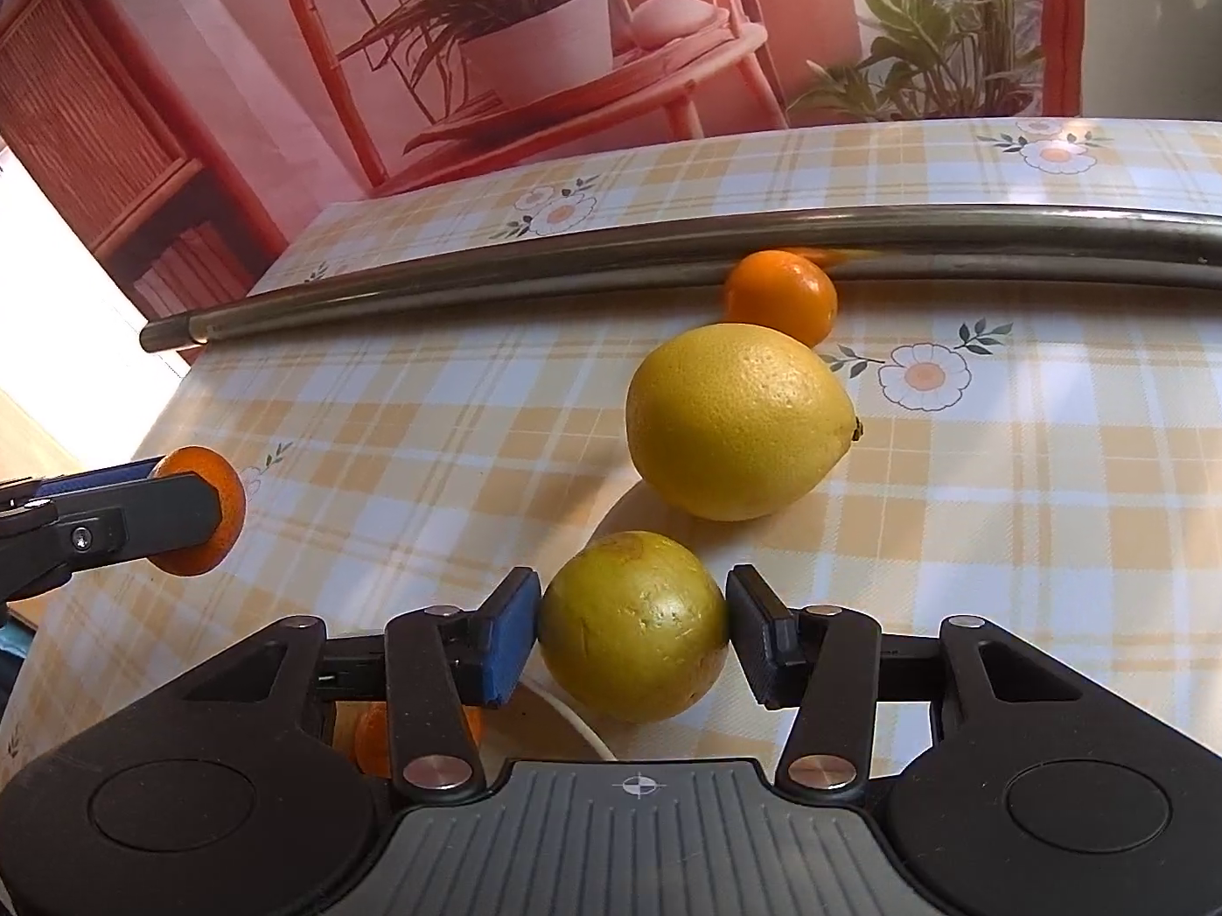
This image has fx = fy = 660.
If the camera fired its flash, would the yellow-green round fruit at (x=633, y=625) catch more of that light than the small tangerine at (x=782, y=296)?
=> yes
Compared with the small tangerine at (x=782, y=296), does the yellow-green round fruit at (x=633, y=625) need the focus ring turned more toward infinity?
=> no
